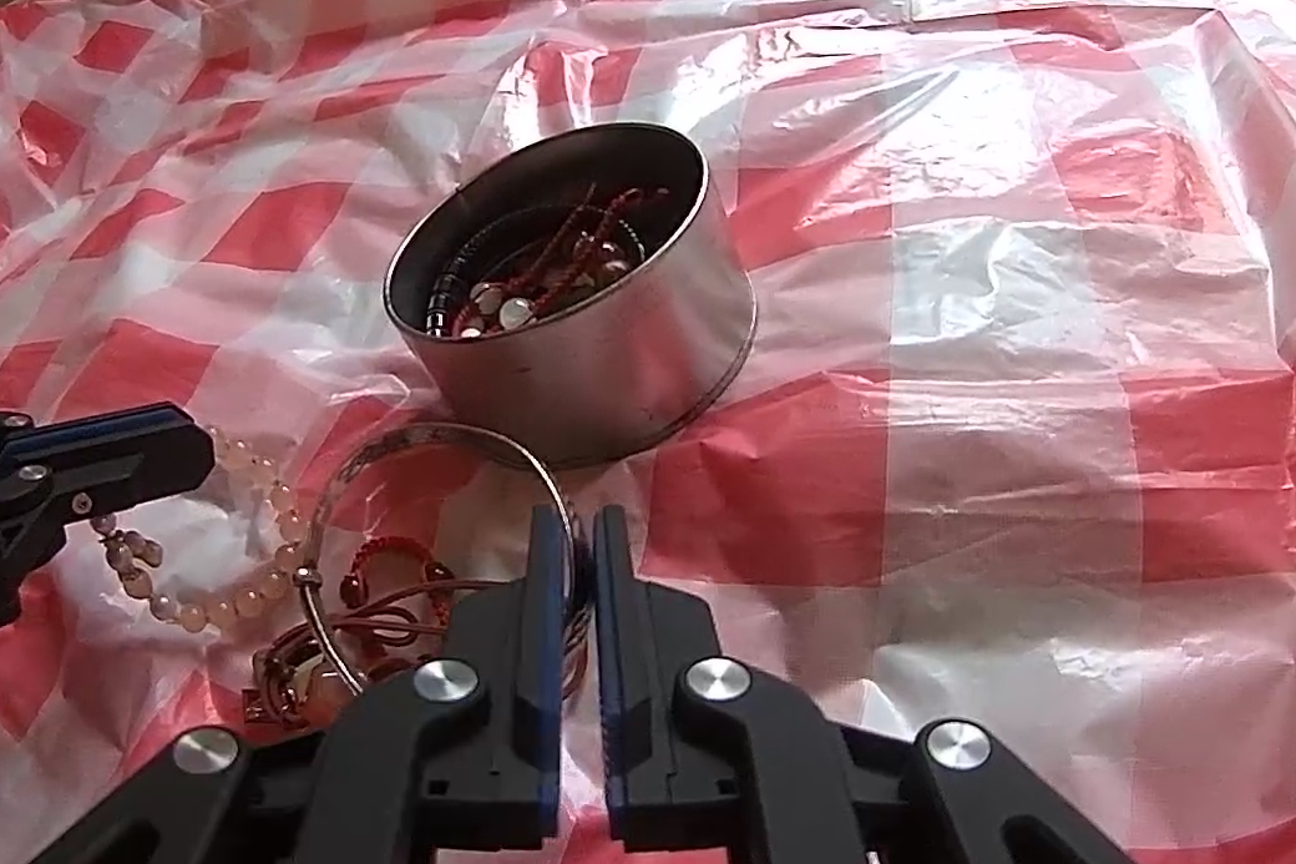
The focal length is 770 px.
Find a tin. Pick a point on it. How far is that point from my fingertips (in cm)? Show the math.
Where the fingertips would meet: at (579, 557), depth ≈ 12.9 cm
Tin: at (633, 358), depth ≈ 17.7 cm
Ahead = object depth - fingertip depth = 17.7 - 12.9 = 4.8 cm
Right of the fingertips ≈ 1.3 cm
Down from the fingertips ≈ -3.3 cm
Straight-line distance = √(ahead² + right² + down²) = √(4.8² + 1.3² + (-3.3)²) = 6.0 cm
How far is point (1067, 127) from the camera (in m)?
0.21
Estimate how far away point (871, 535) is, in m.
0.14
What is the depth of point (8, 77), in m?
0.44
